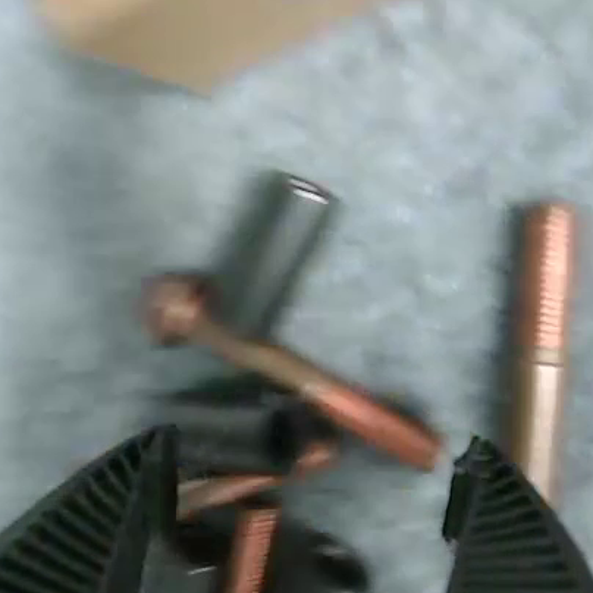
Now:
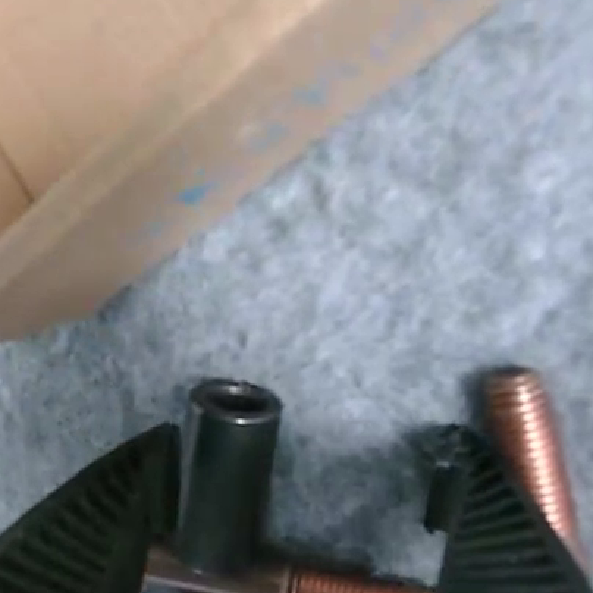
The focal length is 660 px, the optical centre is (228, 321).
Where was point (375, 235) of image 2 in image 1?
[473, 61]
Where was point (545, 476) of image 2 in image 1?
[560, 291]
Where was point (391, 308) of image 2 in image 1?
[468, 131]
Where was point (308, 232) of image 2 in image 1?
[415, 50]
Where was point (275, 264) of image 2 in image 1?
[375, 76]
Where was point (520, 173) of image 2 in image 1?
out of view
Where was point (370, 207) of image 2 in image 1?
[477, 35]
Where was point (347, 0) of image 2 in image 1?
out of view
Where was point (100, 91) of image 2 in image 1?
out of view
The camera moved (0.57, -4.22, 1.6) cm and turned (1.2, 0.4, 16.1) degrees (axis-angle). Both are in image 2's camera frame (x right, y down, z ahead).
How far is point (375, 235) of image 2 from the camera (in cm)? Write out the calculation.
In image 1: (473, 61)
Lens distortion: small
With the camera's turn undone = (473, 61) rotated by (-1.2, -0.4, -16.1) degrees = (387, 21)
Parallax in y = 21 - 235 = -214 px
Pixels from centre = 21 - 321 = -300 px
Depth = (focal length * move down - pixels from centre * move ahead) / parallax = (660 * (-4.22) - (-300) * 1.6) / (-214) = (-2785.2 - (-480)) / (-214) = -2305.2 / (-214) = 10.8 cm
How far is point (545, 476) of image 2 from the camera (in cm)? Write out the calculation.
In image 1: (560, 291)
Lens distortion: small
With the camera's turn undone = (560, 291) rotated by (-1.2, -0.4, -16.1) degrees = (534, 215)
Parallax in y = 215 - 476 = -261 px
Pixels from centre = 215 - 321 = -106 px
Depth = (focal length * move down - pixels from centre * move ahead) / parallax = (660 * (-4.22) - (-106) * 1.6) / (-261) = (-2785.2 - (-169.6)) / (-261) = -2615.6 / (-261) = 10.0 cm
